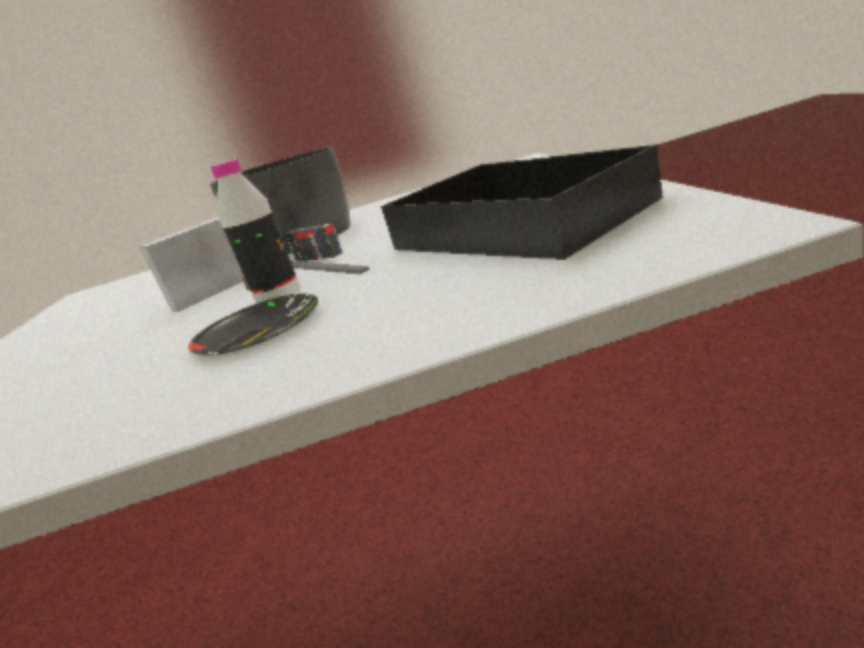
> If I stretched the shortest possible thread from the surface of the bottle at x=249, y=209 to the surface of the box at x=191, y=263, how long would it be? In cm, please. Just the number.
11
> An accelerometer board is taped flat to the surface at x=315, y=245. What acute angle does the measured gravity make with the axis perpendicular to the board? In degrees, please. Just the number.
90
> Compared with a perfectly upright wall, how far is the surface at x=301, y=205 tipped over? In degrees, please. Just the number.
5
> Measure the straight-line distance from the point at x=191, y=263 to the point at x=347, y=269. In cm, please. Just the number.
22
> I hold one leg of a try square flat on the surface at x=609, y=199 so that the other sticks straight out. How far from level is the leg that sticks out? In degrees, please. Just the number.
0
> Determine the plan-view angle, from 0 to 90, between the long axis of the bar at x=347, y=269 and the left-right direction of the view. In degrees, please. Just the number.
48
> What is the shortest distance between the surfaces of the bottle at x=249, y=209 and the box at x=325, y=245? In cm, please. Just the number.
9
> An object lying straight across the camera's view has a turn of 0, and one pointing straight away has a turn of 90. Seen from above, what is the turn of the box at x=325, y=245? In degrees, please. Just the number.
32
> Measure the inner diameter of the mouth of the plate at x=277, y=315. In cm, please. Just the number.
12
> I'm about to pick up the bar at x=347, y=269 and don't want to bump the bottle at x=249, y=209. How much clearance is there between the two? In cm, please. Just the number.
4
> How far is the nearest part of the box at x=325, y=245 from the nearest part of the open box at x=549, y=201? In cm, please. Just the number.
10
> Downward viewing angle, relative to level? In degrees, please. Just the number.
22
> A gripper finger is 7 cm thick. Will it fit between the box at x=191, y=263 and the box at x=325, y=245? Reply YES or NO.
NO
